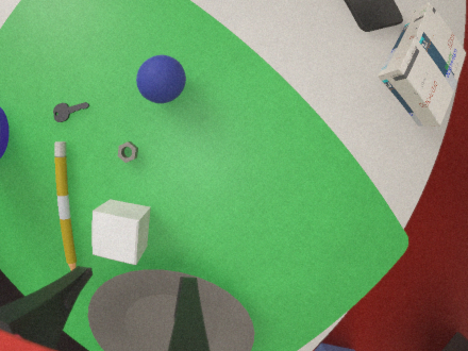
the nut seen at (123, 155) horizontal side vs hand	Left
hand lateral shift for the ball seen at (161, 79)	5 mm to the right
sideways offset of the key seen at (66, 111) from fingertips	97 mm to the left
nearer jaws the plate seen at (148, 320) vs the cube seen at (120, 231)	The cube
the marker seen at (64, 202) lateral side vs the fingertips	Left
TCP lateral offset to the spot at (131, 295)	40 mm to the left
